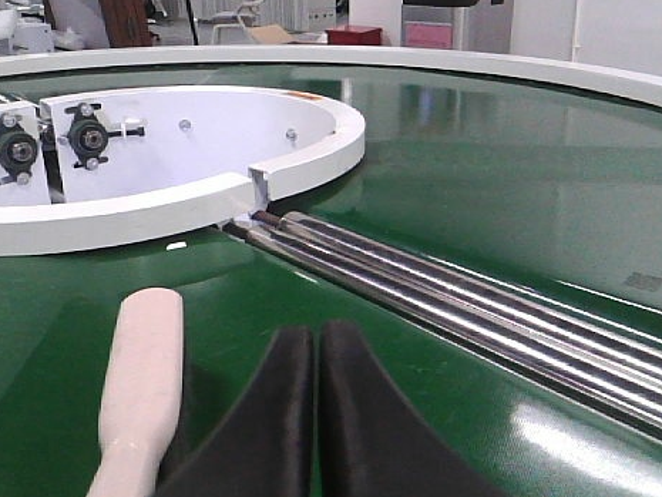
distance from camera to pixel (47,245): 602 millimetres.
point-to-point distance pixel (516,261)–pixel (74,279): 361 millimetres.
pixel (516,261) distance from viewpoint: 591 millimetres.
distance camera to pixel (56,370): 452 millimetres.
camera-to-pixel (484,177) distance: 793 millimetres.
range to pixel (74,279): 569 millimetres.
